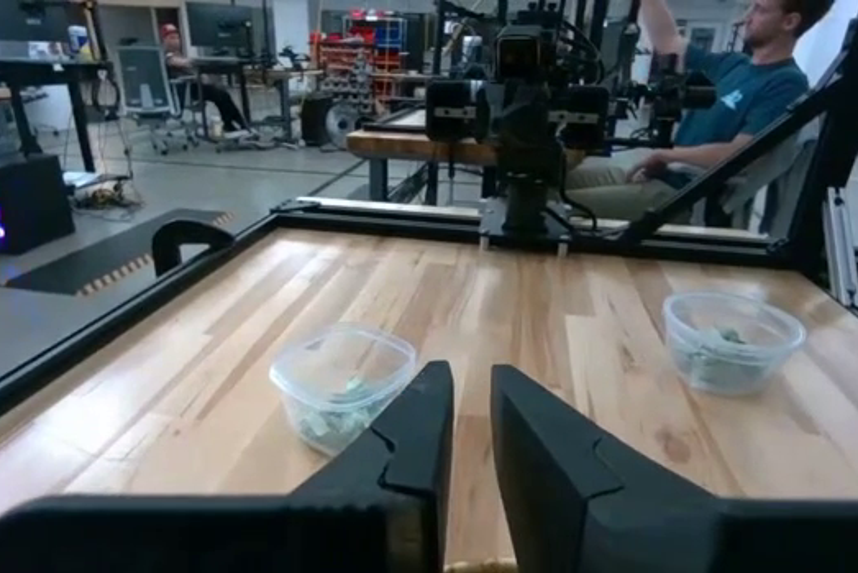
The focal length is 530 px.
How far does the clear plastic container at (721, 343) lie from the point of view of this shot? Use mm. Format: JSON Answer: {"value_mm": 411}
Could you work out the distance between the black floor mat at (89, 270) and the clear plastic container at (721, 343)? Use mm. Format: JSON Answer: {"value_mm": 3241}
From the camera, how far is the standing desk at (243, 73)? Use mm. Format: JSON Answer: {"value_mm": 4844}
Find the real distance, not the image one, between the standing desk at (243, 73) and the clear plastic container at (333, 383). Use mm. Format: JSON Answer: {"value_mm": 5170}
